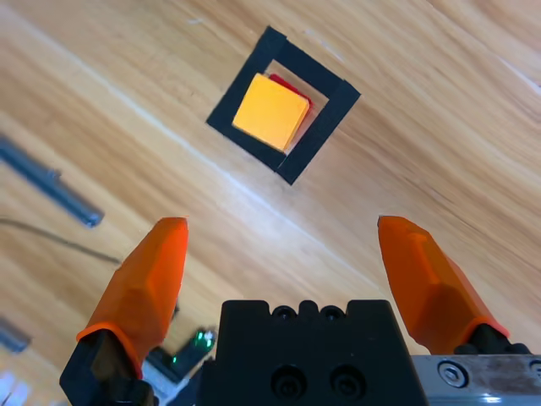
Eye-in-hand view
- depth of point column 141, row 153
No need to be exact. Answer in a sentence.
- Point column 141, row 153 sits 33 cm from the camera.
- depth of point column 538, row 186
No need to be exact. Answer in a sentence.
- Point column 538, row 186 sits 28 cm from the camera.
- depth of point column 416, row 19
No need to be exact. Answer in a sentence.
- Point column 416, row 19 sits 27 cm from the camera.
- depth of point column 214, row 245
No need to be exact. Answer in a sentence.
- Point column 214, row 245 sits 33 cm from the camera.
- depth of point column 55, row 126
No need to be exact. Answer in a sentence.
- Point column 55, row 126 sits 34 cm from the camera.
